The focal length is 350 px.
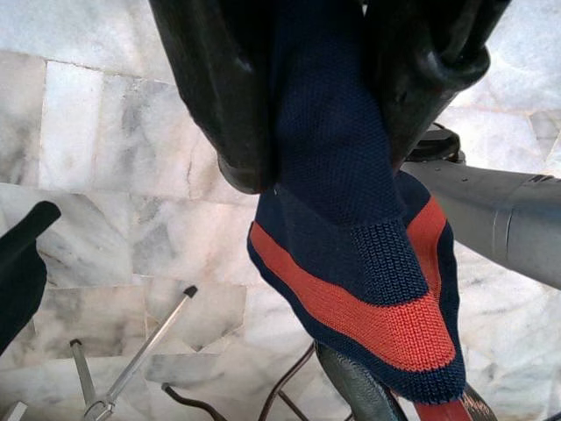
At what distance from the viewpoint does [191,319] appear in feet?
3.428

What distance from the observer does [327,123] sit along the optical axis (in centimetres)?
6.2

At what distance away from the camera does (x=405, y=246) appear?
0.222 feet

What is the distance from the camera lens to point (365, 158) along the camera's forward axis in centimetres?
6.2

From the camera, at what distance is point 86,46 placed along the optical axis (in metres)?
0.680

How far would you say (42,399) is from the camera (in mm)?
1139

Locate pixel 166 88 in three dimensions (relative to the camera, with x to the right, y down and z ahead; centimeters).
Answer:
(-23.7, -27.2, 72.9)

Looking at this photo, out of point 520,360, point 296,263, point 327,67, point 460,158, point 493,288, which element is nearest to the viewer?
point 327,67

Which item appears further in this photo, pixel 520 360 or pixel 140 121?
pixel 520 360

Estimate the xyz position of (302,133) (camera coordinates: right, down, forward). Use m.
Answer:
(0.004, -0.016, 0.066)

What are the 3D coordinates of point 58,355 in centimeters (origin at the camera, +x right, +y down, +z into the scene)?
(-67.1, 41.7, 105.0)

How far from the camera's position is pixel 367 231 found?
67mm

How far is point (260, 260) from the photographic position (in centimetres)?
13.5

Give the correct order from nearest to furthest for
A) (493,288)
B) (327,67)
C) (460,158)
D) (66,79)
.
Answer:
(327,67) → (460,158) → (66,79) → (493,288)

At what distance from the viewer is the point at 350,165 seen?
0.203 feet

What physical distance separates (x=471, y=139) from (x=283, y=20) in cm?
87.8

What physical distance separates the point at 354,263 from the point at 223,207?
82.2 centimetres

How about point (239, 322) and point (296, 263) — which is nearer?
point (296, 263)

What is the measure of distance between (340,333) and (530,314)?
1343mm

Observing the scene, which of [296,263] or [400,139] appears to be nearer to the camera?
[400,139]

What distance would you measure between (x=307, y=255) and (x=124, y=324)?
107.7cm

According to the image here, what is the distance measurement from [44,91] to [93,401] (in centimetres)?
71.5
